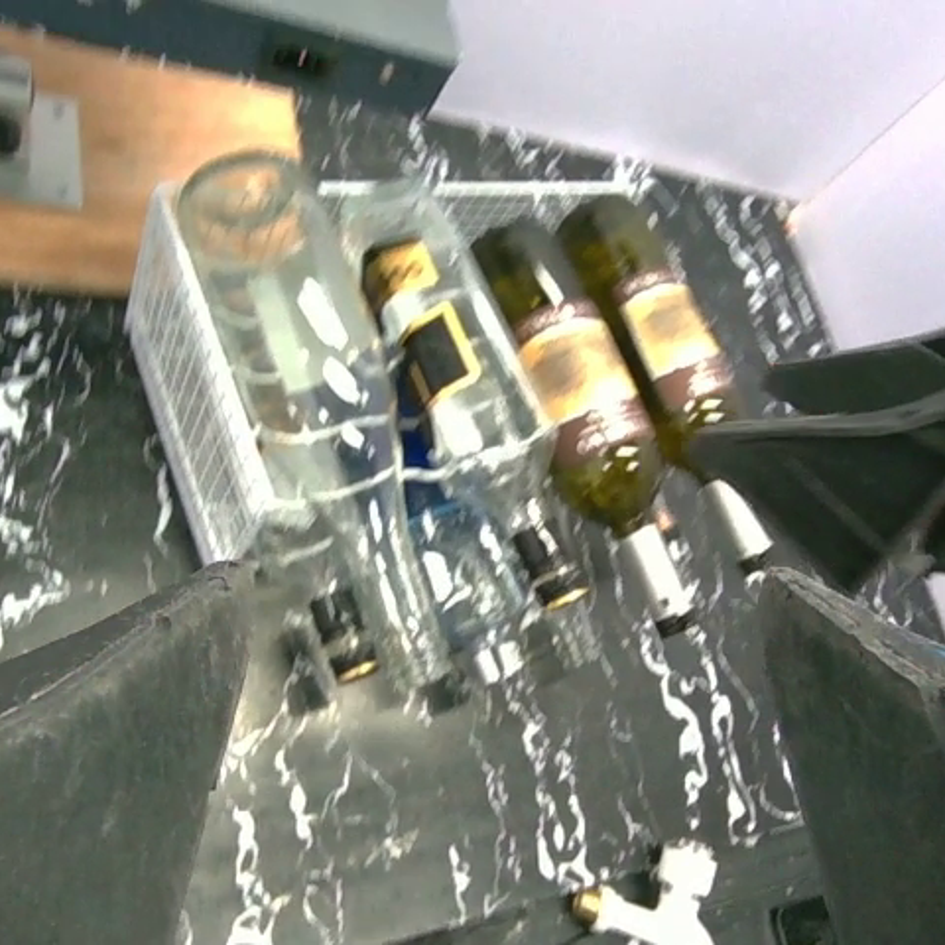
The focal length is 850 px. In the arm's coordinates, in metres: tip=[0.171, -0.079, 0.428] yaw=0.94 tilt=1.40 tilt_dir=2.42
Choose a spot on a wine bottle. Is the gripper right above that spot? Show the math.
Wine bottle: pixel (603, 467)
Spot straight below the gripper: (146, 829)
Gap right in the picture ≈ 0.207 m
Gap up in the picture ≈ 0.208 m
Picture right, in the arm's axes = (cos(yaw), sin(yaw)) = (cos(0.94), sin(0.94)) = (0.590, 0.808)
Picture up, in the arm's axes = (-sin(yaw), cos(yaw)) = (-0.808, 0.590)
Move = gap right × picture right + gap up × picture up = 0.207 × (0.590, 0.808) + 0.208 × (-0.808, 0.590) = (-0.046, 0.290) m
New position = tip + move = (0.171, -0.079) + (-0.046, 0.290) = (0.125, 0.211) m
Distance to move = √((-0.046)² + 0.290²) = 0.294 m
Lined up (within 0.02 m)? 0.294 ≥ 0.02, so no
